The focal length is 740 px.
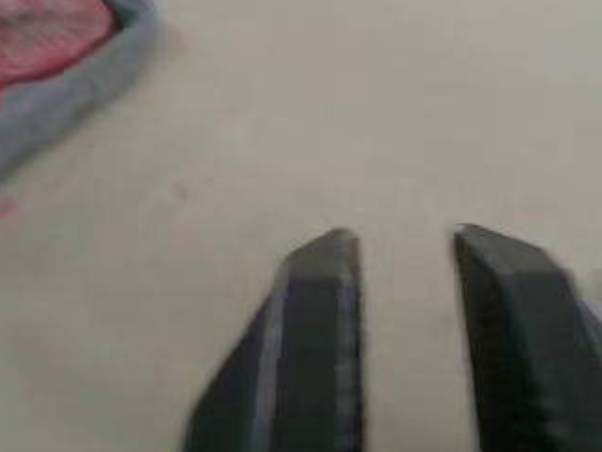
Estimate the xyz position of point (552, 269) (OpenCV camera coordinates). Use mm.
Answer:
(26, 5, 77)

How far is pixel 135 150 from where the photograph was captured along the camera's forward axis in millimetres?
224

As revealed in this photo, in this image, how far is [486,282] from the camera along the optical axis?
3.10 inches

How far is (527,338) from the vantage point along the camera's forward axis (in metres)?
0.068

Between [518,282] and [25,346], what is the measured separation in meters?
0.135

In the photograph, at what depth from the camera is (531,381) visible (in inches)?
2.52

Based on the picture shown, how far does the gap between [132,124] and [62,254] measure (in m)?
0.054

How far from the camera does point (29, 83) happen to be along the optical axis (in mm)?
225

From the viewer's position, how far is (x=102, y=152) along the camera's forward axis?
22.3 centimetres

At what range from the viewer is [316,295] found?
0.249 ft

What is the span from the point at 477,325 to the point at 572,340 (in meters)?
0.015

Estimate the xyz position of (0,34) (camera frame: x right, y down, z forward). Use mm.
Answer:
(-96, -61, 239)

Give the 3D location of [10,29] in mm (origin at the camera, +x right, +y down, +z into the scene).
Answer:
(-94, -64, 242)

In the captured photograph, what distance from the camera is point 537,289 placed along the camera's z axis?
0.073 metres

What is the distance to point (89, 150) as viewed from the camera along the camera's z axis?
0.223 metres
